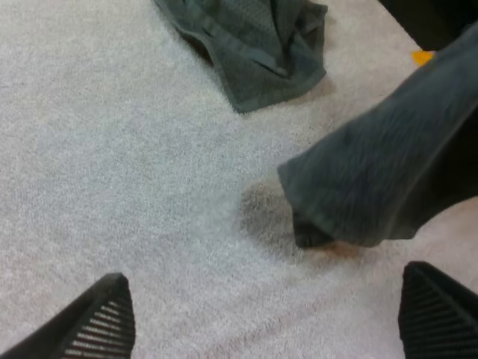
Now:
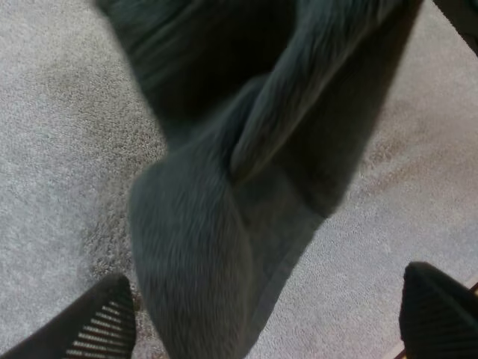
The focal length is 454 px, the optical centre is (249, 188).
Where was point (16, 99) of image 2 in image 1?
[61, 183]
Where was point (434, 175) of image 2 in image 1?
[459, 251]
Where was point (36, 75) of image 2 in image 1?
[80, 160]
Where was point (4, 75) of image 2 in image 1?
[51, 160]
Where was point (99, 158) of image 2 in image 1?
[134, 237]
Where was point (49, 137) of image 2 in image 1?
[89, 218]
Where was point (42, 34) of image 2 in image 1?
[87, 122]
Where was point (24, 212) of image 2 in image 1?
[62, 290]
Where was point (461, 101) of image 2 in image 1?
out of view
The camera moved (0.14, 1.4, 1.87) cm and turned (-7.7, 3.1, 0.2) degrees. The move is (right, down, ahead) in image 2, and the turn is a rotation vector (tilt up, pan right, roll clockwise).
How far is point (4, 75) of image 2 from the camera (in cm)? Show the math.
Same point in image 1: (51, 160)
Lens distortion: small
Without the rotation = (51, 160) rotated by (7.7, -3.1, -0.2) degrees = (17, 97)
Disparity in y = 97 − 75 = 22 px
Pixels from centre = 97 − 188 = -91 px
Depth = (focal length × move down − pixels from centre × move ahead) / disparity = (454 × 1.4 − (-91) × 1.87) / 22 = (635.6 − (-170.17)) / 22 = 805.77 / 22 = 36.6 cm
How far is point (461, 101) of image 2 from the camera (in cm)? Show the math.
Same point in image 1: out of view, so can't triangulate
Estimated depth ≈ 58.7 cm
